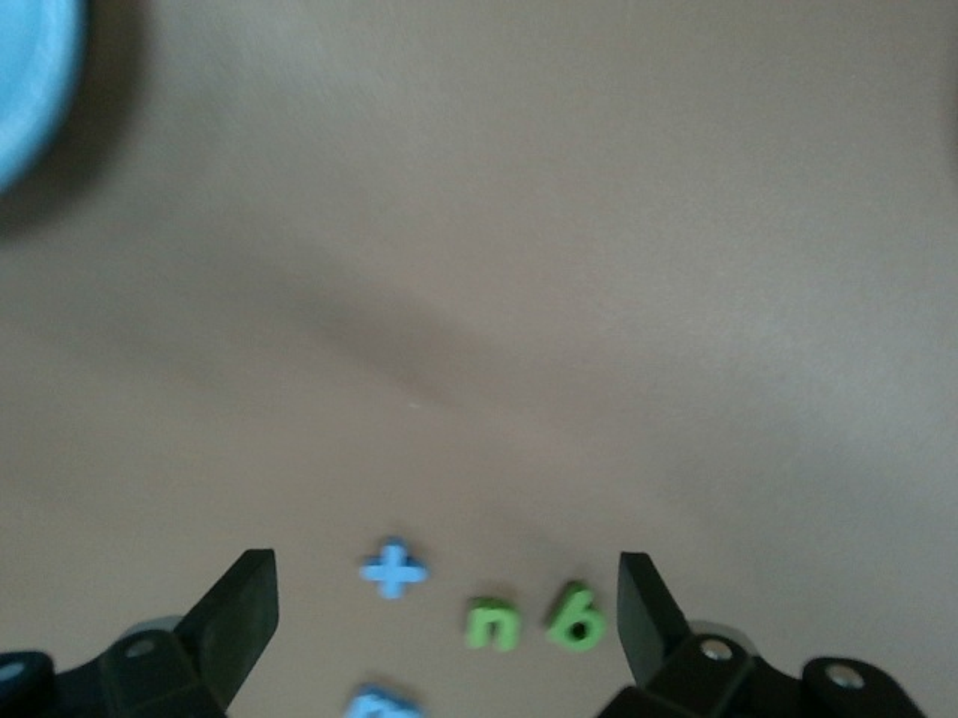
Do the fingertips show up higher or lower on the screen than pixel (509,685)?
The fingertips are higher in the frame.
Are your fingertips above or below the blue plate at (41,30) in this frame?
The fingertips appear below the blue plate at (41,30) in the frame.
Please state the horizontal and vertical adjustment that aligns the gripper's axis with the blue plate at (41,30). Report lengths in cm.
Move the gripper 16.1 cm to the left and 18.6 cm up.
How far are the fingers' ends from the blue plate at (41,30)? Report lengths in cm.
I'd put it at 25.8 cm.
